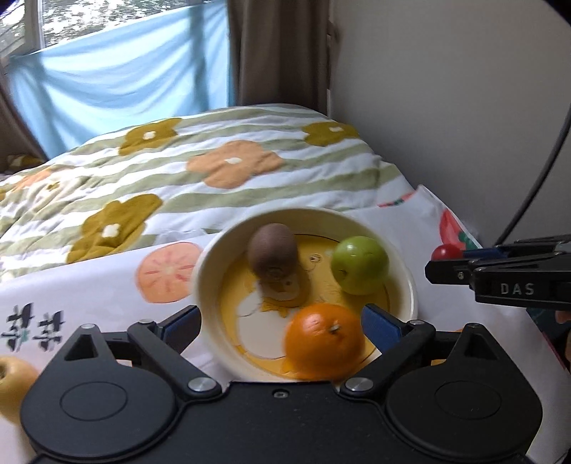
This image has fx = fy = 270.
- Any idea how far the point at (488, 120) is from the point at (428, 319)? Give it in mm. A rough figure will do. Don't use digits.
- Six hundred sixty-nine millimetres.
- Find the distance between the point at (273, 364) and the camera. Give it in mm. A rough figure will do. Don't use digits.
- Two hundred three millimetres.
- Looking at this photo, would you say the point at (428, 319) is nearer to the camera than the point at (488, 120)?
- Yes.
